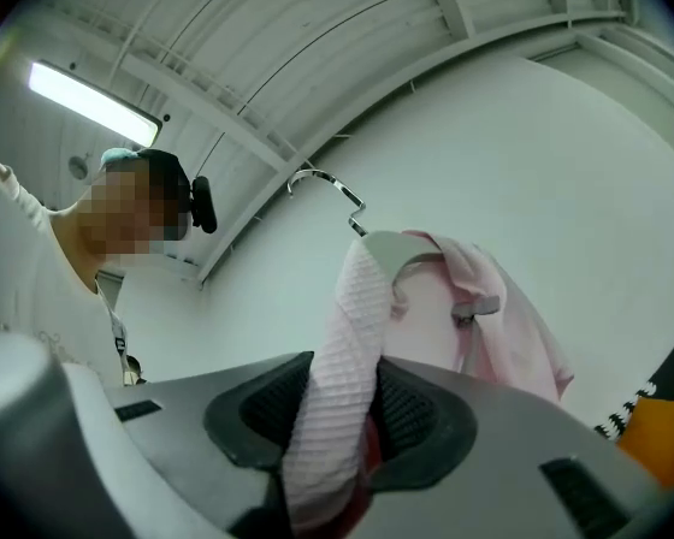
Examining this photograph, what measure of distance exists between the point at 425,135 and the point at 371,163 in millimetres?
351

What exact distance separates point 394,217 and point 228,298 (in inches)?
60.56

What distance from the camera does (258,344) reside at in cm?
111.2

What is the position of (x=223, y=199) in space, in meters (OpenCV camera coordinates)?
(-1.062, -0.640, 1.474)

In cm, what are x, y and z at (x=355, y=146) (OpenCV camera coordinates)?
(12.4, -85.5, 110.3)

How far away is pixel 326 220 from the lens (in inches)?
42.72

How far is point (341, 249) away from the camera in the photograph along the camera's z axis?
949 millimetres

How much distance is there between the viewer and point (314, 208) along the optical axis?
47.06 inches

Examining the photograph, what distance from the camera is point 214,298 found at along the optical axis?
170.6cm

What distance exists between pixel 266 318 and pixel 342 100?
1.654 meters

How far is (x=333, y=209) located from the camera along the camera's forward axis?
1.079m

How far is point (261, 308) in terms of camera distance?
1197mm

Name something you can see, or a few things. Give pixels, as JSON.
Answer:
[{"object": "wire hook", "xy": [354, 200]}]

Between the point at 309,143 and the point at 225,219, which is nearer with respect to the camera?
the point at 309,143

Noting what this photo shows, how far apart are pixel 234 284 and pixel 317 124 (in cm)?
152.1

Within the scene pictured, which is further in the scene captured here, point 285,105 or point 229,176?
point 229,176

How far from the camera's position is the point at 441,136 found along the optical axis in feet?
2.409

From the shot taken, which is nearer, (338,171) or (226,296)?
(338,171)
